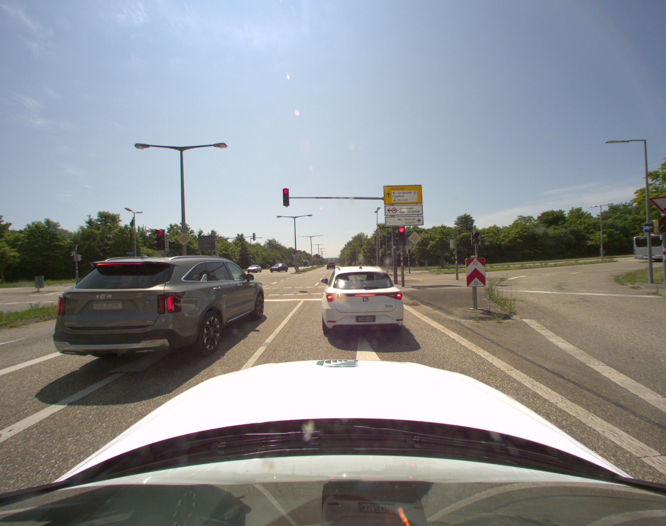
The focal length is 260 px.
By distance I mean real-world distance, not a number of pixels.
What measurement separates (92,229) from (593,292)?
70116 millimetres

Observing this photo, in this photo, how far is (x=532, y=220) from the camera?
57.8m

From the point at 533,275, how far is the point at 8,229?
249 feet

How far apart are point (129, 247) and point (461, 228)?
66.0 meters

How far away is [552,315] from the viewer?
6.45 metres

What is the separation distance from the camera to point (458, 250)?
55.4m

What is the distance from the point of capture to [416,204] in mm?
17069

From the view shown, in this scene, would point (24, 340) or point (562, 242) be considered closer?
point (24, 340)

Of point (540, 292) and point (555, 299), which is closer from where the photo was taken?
point (555, 299)

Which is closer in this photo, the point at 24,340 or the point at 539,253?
the point at 24,340

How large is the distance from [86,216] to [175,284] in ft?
217

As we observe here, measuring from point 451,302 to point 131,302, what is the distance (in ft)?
24.4

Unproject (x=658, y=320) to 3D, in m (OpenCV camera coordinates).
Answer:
(7.34, 1.29, 5.78)

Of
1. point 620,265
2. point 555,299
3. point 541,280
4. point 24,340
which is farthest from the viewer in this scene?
point 620,265

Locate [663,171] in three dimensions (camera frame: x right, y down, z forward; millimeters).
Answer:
(21677, -5900, 16793)

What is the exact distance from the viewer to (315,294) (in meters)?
12.5

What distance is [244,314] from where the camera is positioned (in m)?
5.97

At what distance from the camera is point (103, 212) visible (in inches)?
2107

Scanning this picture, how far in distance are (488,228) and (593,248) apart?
2109 cm

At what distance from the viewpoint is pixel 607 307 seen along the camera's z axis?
740 centimetres

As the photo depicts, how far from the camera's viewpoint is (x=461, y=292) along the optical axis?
417 inches

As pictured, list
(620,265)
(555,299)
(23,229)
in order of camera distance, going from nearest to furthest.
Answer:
(555,299) → (620,265) → (23,229)

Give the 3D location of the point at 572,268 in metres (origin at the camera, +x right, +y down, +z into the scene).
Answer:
(24.52, 0.51, 26.22)
